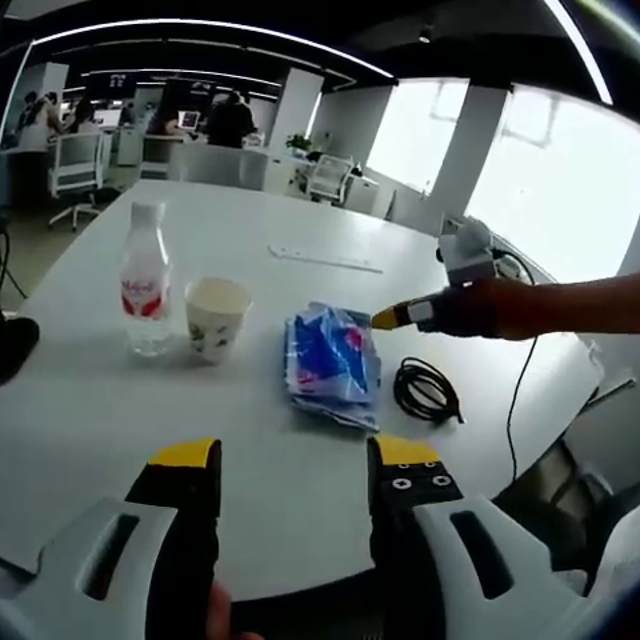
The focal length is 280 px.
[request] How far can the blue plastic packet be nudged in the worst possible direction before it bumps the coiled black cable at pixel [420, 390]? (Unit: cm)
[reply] 2.3cm
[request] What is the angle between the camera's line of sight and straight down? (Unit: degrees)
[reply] 56°
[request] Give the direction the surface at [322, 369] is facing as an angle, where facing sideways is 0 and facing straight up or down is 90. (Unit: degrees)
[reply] 54°
